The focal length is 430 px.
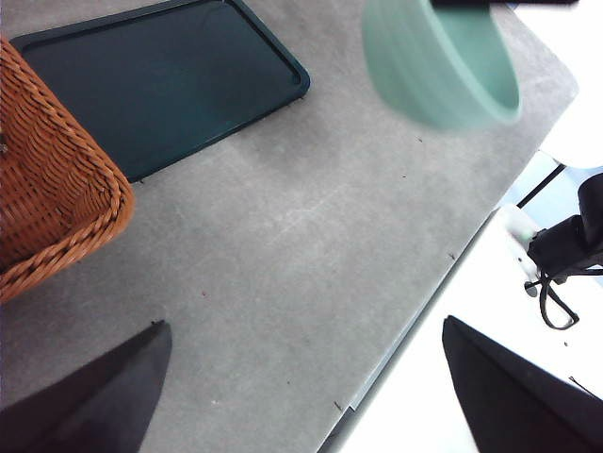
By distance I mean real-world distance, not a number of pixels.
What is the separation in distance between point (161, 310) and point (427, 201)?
0.32 meters

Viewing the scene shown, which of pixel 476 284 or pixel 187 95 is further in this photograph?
pixel 476 284

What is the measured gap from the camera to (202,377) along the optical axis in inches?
12.44

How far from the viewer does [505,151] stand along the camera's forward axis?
2.038ft

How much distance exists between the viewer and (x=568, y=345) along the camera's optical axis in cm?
49.3

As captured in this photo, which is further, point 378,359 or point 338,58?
point 338,58

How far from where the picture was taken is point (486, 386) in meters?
0.10

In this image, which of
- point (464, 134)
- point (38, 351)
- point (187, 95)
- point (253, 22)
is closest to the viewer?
point (38, 351)

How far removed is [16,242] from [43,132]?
0.256 ft

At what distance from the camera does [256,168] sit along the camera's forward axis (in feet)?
1.38

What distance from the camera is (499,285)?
0.49 meters

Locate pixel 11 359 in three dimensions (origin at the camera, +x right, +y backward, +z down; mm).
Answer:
(-189, -273, 84)

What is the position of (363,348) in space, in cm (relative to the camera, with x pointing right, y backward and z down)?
(4.8, -38.1, 10.8)

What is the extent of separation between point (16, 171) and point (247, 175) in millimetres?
184

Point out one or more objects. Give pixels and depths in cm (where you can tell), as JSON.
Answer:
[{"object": "lifted bowl", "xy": [439, 62]}, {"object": "tray", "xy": [159, 75], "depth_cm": 41.8}]

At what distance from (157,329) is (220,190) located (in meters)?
0.29

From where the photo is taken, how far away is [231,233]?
37.8 centimetres

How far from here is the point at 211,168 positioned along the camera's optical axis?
400 mm
